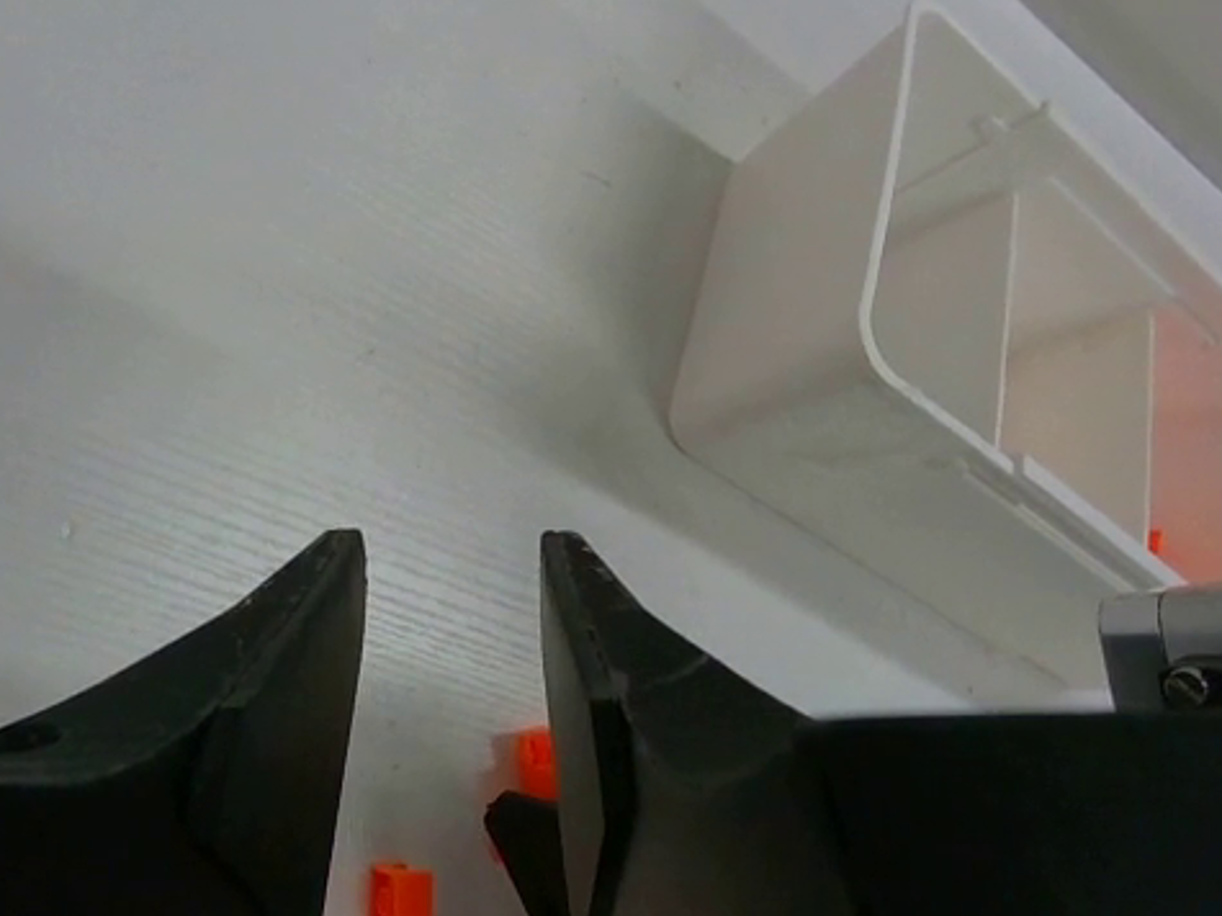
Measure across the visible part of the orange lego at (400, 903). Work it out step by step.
Physical size ~ 1.6 cm
Edges: (369, 903), (433, 903)
Size in the image = 433 - 369 = 64 px
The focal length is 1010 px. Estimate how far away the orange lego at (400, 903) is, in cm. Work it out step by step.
Distance = focal length * physical size / size in the image = 1010 * 1.6 / 64 = 25.2 cm
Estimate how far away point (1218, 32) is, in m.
0.572
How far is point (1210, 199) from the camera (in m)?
0.624
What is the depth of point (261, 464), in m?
0.259
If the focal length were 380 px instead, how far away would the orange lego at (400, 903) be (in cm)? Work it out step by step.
Distance = focal length * physical size / size in the image = 380 * 1.6 / 64 = 9.5 cm
